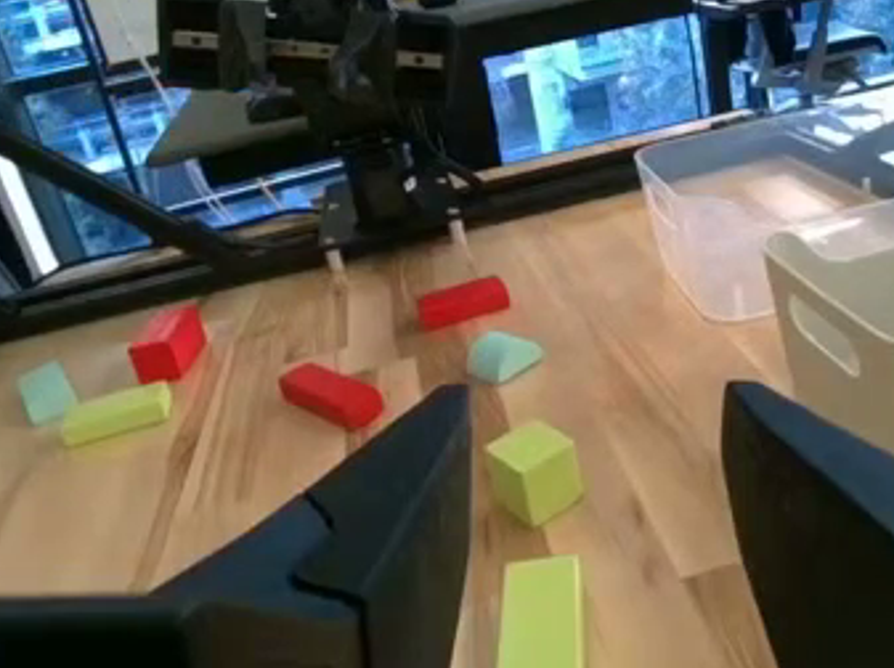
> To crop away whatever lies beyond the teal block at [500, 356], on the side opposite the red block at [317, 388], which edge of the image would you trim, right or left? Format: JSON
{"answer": "right"}
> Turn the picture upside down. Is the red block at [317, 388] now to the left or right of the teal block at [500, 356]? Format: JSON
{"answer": "right"}
